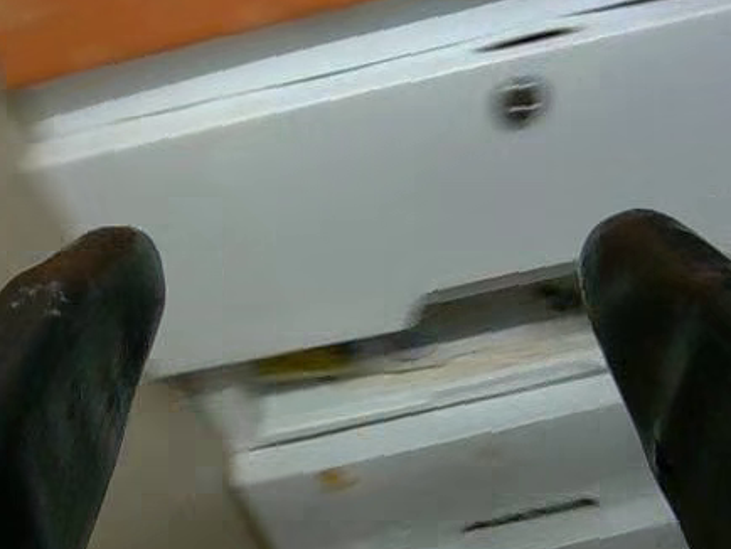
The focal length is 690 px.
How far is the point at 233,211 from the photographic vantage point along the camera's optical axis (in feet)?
1.001

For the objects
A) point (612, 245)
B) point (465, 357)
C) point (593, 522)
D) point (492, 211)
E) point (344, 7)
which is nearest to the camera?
point (612, 245)

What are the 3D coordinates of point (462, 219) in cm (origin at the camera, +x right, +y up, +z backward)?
(4.6, 2.6, -33.0)

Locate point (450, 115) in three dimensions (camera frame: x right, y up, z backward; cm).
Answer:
(3.6, 6.8, -28.8)

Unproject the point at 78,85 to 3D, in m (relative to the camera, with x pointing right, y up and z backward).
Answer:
(-0.120, 0.079, -0.276)

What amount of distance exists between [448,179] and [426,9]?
76mm

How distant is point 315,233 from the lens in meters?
0.322

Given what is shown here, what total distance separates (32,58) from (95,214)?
0.070 metres

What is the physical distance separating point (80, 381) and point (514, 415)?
1.395ft

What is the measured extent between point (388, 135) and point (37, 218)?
0.152 metres

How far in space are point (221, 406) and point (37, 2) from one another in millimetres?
287

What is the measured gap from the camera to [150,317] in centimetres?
9.6

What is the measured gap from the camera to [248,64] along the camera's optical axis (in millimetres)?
274

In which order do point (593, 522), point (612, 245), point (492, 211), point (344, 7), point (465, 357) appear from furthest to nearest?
point (593, 522) → point (465, 357) → point (492, 211) → point (344, 7) → point (612, 245)

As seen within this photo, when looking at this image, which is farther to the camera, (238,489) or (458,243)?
(238,489)

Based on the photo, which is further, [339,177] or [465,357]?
[465,357]

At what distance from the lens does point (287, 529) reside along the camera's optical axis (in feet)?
1.721

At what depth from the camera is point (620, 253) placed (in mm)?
94

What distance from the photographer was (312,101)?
0.894 ft

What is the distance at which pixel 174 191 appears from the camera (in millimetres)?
292

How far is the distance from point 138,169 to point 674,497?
24.8 centimetres

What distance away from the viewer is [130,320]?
0.282 feet
